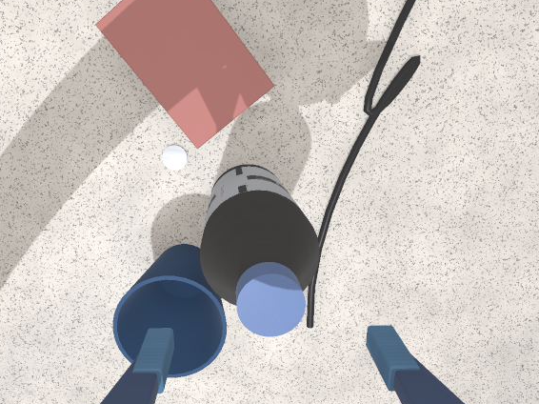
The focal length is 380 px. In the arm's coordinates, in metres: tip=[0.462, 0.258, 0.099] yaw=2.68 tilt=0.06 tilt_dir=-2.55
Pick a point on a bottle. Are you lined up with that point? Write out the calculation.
Bottle: at (258, 244)
Going straight down, the gripper lands at: (263, 302)
Gap right in the picture ≈ 0.000 m
Gap up in the picture ≈ 0.016 m
Picture right, in the arm's axes = (cos(yaw), sin(yaw)) = (cos(2.68), sin(2.68)) = (-0.895, 0.445)
Picture up, in the arm's axes = (-sin(yaw), cos(yaw)) = (-0.445, -0.895)
Move = gap right × picture right + gap up × picture up = 0.000 × (-0.895, 0.445) + 0.016 × (-0.445, -0.895) = (-0.007, -0.014) m
New position = tip + move = (0.462, 0.258) + (-0.007, -0.014) = (0.455, 0.244) m
Distance to move = √((-0.007)² + (-0.014)²) = 0.016 m
Lined up (within 0.02 m)? 0.016 < 0.02, so yes
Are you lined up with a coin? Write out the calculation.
Coin: at (174, 157)
Going straight down, the gripper lands at: (263, 302)
Gap right in the picture ≈ -0.062 m
Gap up in the picture ≈ 0.041 m
Picture right, in the arm's axes = (cos(yaw), sin(yaw)) = (cos(2.68), sin(2.68)) = (-0.895, 0.445)
Picture up, in the arm's axes = (-sin(yaw), cos(yaw)) = (-0.445, -0.895)
Move = gap right × picture right + gap up × picture up = -0.062 × (-0.895, 0.445) + 0.041 × (-0.445, -0.895) = (0.037, -0.064) m
New position = tip + move = (0.462, 0.258) + (0.037, -0.064) = (0.499, 0.194) m
Distance to move = √(0.037² + (-0.064)²) = 0.074 m
Lined up (within 0.02 m)? 0.074 ≥ 0.02, so no
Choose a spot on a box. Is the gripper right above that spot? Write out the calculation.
Box: at (185, 53)
Going straight down, the gripper lands at: (263, 302)
Gap right in the picture ≈ -0.043 m
Gap up in the picture ≈ 0.120 m
Picture right, in the arm's axes = (cos(yaw), sin(yaw)) = (cos(2.68), sin(2.68)) = (-0.895, 0.445)
Picture up, in the arm's axes = (-sin(yaw), cos(yaw)) = (-0.445, -0.895)
Move = gap right × picture right + gap up × picture up = -0.043 × (-0.895, 0.445) + 0.120 × (-0.445, -0.895) = (-0.015, -0.127) m
New position = tip + move = (0.462, 0.258) + (-0.015, -0.127) = (0.447, 0.131) m
Distance to move = √((-0.015)² + (-0.127)²) = 0.128 m
Lined up (within 0.02 m)? 0.128 ≥ 0.02, so no
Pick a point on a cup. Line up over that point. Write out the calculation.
Cup: at (173, 312)
Going straight down, the gripper lands at: (263, 302)
Gap right in the picture ≈ -0.067 m
Gap up in the picture ≈ -0.097 m
Picture right, in the arm's axes = (cos(yaw), sin(yaw)) = (cos(2.68), sin(2.68)) = (-0.895, 0.445)
Picture up, in the arm's axes = (-sin(yaw), cos(yaw)) = (-0.445, -0.895)
Move = gap right × picture right + gap up × picture up = -0.067 × (-0.895, 0.445) + (-0.097) × (-0.445, -0.895) = (0.103, 0.057) m
New position = tip + move = (0.462, 0.258) + (0.103, 0.057) = (0.565, 0.315) m
Distance to move = √(0.103² + 0.057²) = 0.118 m
Lined up to begin with (within 0.02 m)? 0.118 ≥ 0.02, so no
